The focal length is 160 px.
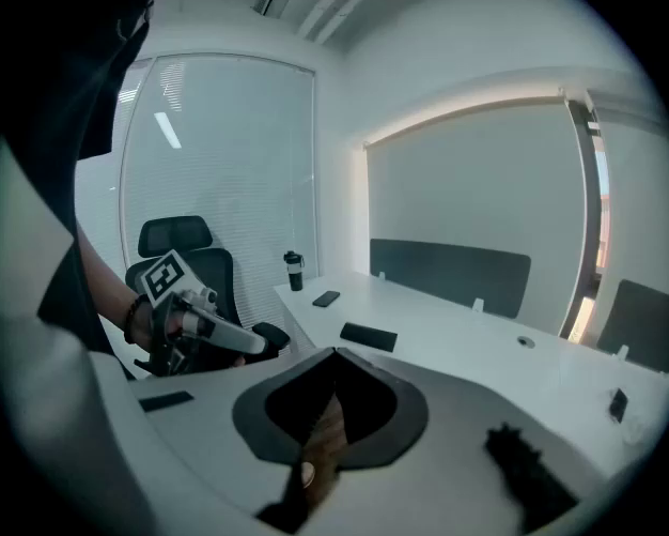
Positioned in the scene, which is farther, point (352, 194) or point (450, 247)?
point (352, 194)

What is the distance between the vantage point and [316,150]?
3.241 ft

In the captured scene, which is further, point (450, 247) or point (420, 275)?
point (420, 275)

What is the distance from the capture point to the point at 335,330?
537 millimetres

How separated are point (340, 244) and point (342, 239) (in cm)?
4.5

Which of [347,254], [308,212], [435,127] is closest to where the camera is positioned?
[435,127]

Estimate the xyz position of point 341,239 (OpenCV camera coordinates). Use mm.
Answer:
(53, -221, 1217)

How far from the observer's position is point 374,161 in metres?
1.032

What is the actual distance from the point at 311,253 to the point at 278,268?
0.258 metres

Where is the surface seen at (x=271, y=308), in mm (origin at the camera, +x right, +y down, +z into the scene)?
(-457, 298, 1124)

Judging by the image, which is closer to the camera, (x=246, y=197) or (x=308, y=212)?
(x=246, y=197)

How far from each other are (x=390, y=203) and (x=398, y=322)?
2.561ft

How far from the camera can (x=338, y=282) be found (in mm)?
979

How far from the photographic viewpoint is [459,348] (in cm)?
38.3

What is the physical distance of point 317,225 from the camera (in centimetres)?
112.1

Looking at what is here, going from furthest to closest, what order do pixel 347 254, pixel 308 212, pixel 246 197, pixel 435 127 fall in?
pixel 347 254 > pixel 308 212 > pixel 246 197 > pixel 435 127

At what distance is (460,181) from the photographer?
1.948 ft

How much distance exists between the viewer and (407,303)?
680 millimetres

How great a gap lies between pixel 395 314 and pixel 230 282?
880 mm

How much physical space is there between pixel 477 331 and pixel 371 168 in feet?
3.869

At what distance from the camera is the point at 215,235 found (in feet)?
2.855

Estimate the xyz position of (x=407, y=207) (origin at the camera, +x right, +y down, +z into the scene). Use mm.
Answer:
(442, -368, 889)

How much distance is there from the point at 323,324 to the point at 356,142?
130.9 cm
